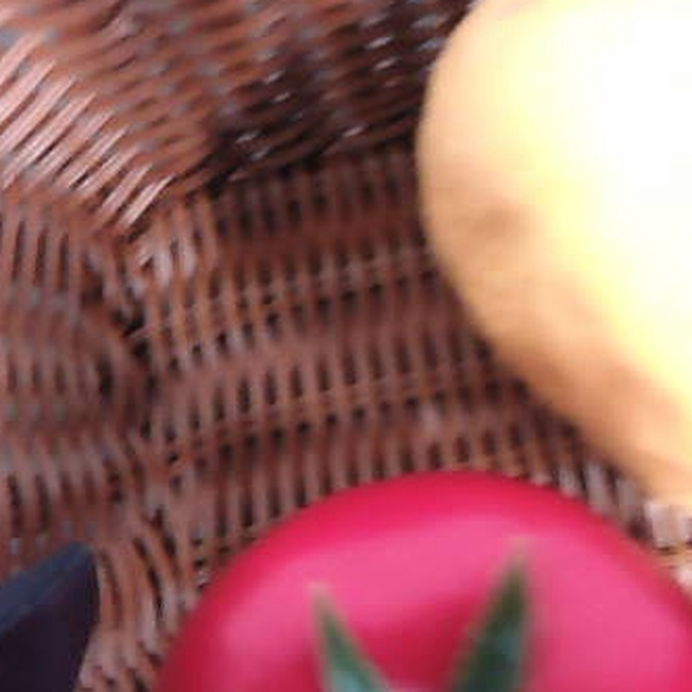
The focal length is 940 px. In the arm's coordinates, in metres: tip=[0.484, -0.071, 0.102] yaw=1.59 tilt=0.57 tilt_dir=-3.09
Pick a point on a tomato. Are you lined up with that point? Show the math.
Tomato: at (449, 672)
Going straight down, the gripper lands at: (458, 566)
Error right in the picture ~ -0.001 m
Error up in the picture ~ -0.012 m
Picture right, in the arm's axes = (cos(yaw), sin(yaw)) = (cos(1.59), sin(1.59)) = (-0.019, 1.000)
Picture up, in the arm's axes = (-sin(yaw), cos(yaw)) = (-1.000, -0.019)
Move = error right * picture right + error up * picture up = -0.001 * (-0.019, 1.000) + (-0.012) * (-1.000, -0.019) = (0.012, -0.001) m
Goal = tip + move = (0.484, -0.071) + (0.012, -0.001) = (0.496, -0.072) m
Length of the move = sqrt(0.012**2 + (-0.001)**2) = 0.012 m
Lined up (within 0.02 m)? 0.012 < 0.02, so yes
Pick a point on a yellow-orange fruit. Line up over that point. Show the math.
Yellow-orange fruit: at (668, 213)
Going straight down, the gripper lands at: (458, 566)
Error right in the picture ~ 0.030 m
Error up in the picture ~ 0.048 m
Picture right, in the arm's axes = (cos(yaw), sin(yaw)) = (cos(1.59), sin(1.59)) = (-0.019, 1.000)
Picture up, in the arm's axes = (-sin(yaw), cos(yaw)) = (-1.000, -0.019)
Move = error right * picture right + error up * picture up = 0.030 * (-0.019, 1.000) + 0.048 * (-1.000, -0.019) = (-0.049, 0.029) m
Goal = tip + move = (0.484, -0.071) + (-0.049, 0.029) = (0.435, -0.042) m
Length of the move = sqrt((-0.049)**2 + 0.029**2) = 0.057 m
Already lined up (within 0.02 m)? 0.057 >= 0.02, so no
